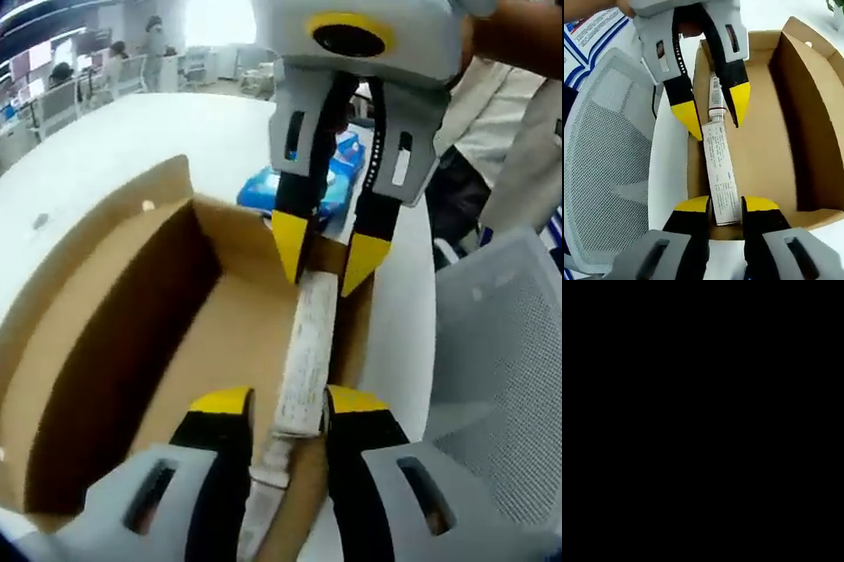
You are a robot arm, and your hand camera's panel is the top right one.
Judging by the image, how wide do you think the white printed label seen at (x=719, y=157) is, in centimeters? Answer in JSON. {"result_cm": 2.6}
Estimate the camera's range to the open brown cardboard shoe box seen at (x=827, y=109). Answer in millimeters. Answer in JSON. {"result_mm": 128}
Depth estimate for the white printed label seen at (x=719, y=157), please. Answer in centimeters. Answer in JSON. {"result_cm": 15.4}
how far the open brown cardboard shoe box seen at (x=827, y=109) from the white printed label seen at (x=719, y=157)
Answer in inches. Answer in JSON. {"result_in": 5.2}
